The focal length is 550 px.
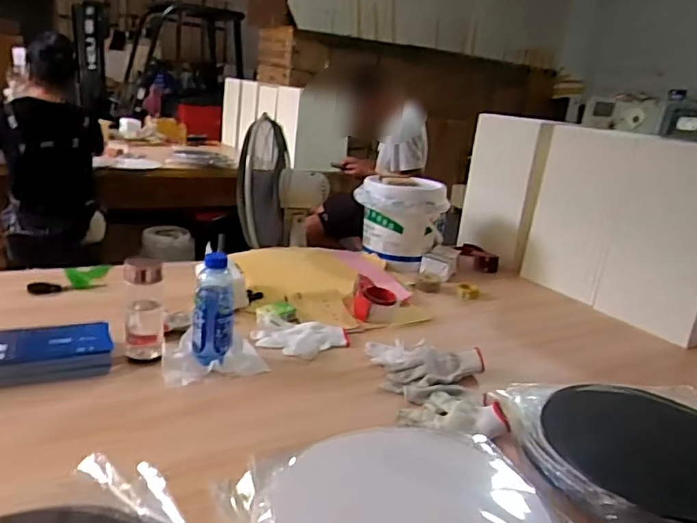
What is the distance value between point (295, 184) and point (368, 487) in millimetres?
1231

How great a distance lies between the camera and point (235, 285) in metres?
1.21

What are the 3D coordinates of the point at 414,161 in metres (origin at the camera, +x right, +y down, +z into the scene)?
(0.340, -0.516, 2.809)

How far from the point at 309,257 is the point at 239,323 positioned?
402mm

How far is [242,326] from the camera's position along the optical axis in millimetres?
1161

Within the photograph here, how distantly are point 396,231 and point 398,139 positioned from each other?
1263 millimetres

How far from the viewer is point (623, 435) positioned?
0.94 m

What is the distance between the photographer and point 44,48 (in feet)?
6.64

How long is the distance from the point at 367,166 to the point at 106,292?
185.0 centimetres

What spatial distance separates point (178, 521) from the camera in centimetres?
54.1

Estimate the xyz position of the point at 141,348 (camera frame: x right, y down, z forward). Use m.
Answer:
(-0.373, 0.157, 0.983)

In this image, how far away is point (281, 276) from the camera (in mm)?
1380

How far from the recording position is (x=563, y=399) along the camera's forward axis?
3.215 feet

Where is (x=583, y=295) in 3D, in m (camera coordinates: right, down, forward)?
(0.739, 0.107, 1.717)

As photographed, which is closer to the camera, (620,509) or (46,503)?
(46,503)

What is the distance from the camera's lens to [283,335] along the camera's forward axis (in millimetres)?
1117

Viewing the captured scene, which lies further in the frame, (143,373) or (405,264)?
(405,264)

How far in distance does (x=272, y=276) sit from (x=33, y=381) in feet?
2.01

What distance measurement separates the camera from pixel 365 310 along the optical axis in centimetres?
127.6

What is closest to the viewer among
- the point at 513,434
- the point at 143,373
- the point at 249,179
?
the point at 513,434

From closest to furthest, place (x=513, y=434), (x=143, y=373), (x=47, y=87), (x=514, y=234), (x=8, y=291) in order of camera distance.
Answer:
(x=513, y=434) → (x=143, y=373) → (x=8, y=291) → (x=514, y=234) → (x=47, y=87)

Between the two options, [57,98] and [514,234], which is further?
[57,98]

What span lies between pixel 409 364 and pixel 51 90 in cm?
184.7
